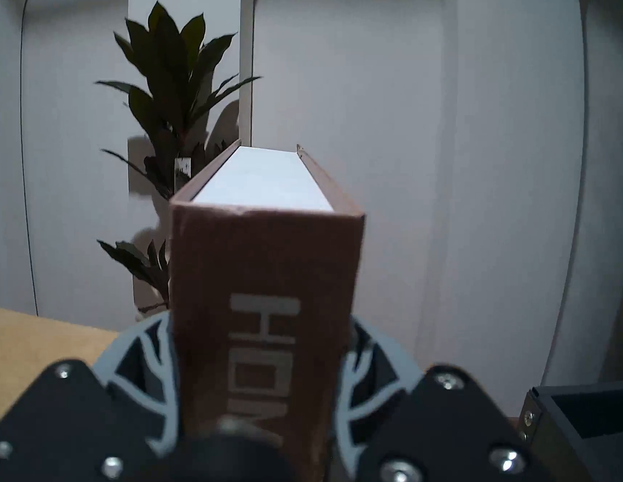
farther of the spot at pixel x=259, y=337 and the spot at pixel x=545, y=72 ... the spot at pixel x=545, y=72
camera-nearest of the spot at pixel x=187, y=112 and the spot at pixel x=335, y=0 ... the spot at pixel x=187, y=112
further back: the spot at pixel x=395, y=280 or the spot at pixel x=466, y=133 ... the spot at pixel x=395, y=280
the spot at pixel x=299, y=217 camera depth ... 81 millimeters
